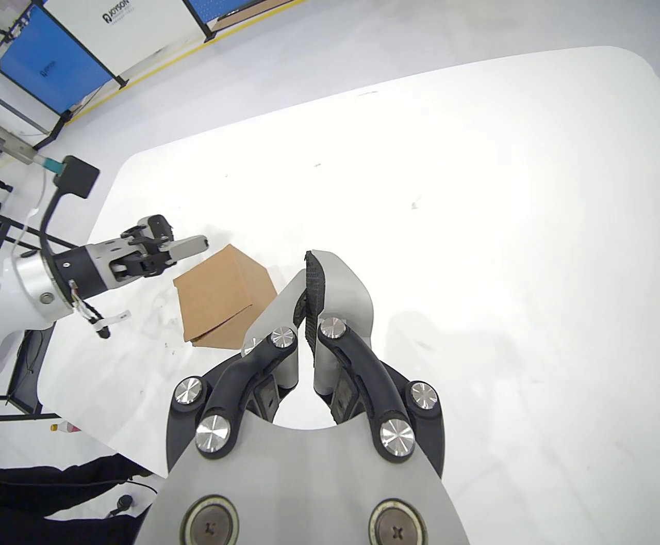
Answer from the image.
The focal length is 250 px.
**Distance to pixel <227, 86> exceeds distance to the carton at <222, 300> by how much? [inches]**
61.5 inches.

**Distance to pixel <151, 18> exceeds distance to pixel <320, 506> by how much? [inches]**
79.3 inches.

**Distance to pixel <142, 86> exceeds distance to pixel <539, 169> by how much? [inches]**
82.5 inches.

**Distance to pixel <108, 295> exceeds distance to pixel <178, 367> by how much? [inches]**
4.4 inches.

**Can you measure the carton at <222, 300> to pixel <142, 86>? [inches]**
126.0 inches.

